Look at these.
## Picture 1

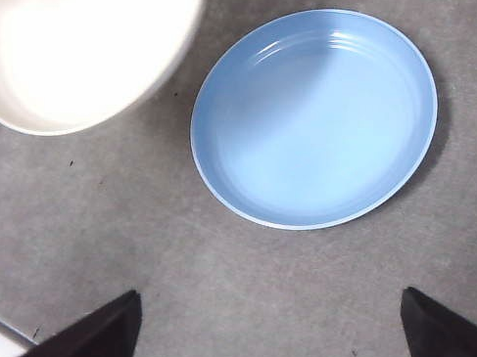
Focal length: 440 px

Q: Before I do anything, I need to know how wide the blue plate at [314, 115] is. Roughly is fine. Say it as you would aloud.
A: Twenty centimetres
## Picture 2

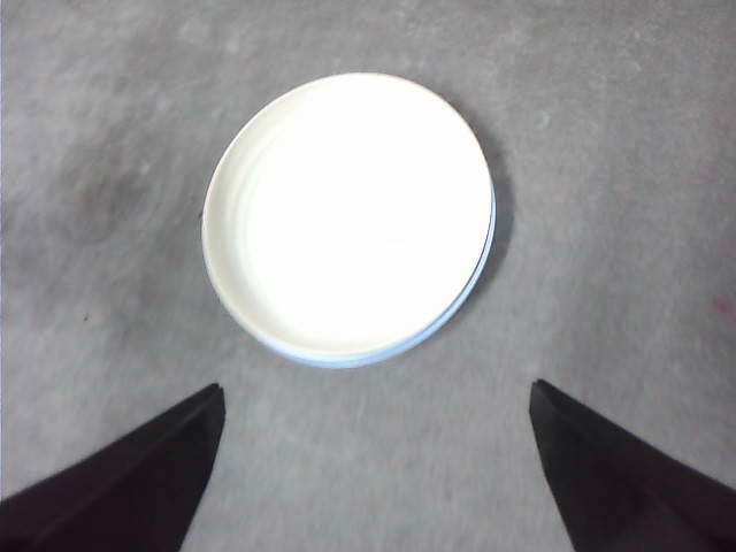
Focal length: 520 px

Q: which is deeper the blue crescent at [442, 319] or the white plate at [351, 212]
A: The white plate
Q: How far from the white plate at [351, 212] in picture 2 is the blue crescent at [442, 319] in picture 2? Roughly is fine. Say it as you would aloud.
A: Eleven centimetres
